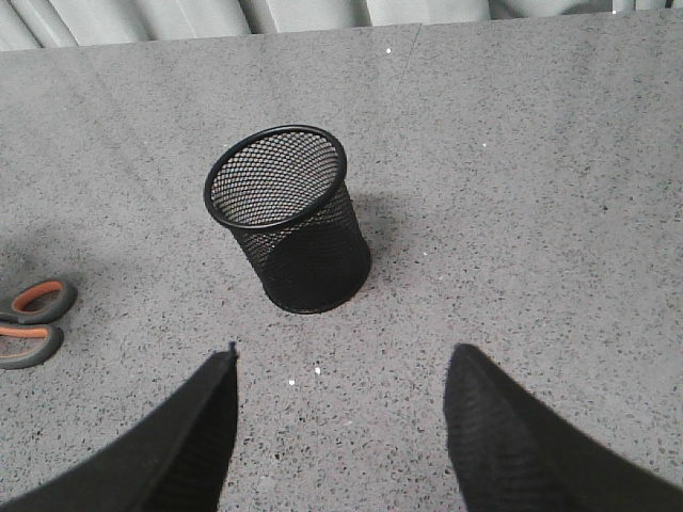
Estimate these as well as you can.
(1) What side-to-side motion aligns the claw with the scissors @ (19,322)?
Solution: For the scissors @ (19,322): 247 mm to the left.
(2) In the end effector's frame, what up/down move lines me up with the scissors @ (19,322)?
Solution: The up/down offset of the scissors @ (19,322) from the tool axis, in the gripper's own frame, is 128 mm down.
